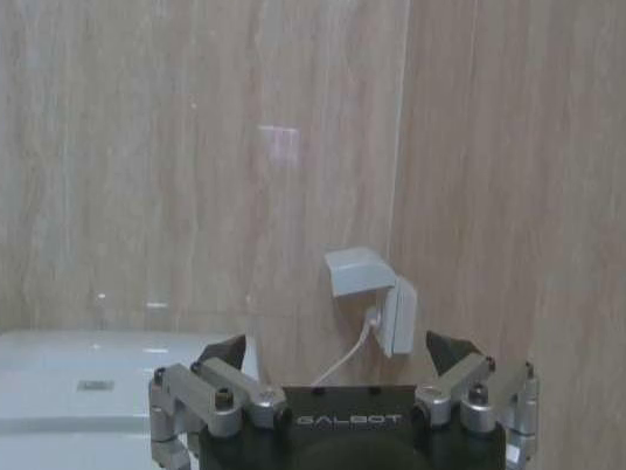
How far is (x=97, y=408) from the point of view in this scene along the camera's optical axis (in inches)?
14.65

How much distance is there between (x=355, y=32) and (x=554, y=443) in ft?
1.649

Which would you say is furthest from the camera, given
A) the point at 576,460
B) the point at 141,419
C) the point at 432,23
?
the point at 432,23

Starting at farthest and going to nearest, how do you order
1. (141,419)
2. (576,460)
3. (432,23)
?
1. (432,23)
2. (141,419)
3. (576,460)

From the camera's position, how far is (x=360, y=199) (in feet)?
2.045

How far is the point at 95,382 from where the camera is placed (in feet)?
1.316

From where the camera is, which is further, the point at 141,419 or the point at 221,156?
the point at 221,156

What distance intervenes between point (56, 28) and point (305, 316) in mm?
486

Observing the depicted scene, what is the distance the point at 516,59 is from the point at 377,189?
29.2cm

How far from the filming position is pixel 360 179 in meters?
0.622

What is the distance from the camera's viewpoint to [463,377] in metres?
0.129

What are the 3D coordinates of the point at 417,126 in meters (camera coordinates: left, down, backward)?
(-0.158, -0.123, -0.566)

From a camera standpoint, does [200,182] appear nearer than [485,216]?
No

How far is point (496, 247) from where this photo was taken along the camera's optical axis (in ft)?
1.233

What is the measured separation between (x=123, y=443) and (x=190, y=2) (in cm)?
45.8

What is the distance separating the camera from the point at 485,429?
0.115 meters

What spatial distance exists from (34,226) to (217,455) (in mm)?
596

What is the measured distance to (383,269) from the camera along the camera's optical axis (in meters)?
0.524

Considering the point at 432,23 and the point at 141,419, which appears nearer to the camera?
the point at 141,419

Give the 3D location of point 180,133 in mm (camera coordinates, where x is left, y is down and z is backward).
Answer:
(202, -116, -578)

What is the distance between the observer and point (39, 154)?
55.5cm

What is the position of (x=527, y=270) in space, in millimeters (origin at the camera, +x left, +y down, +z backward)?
(-192, 24, -332)

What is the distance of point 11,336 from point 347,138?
0.520 metres
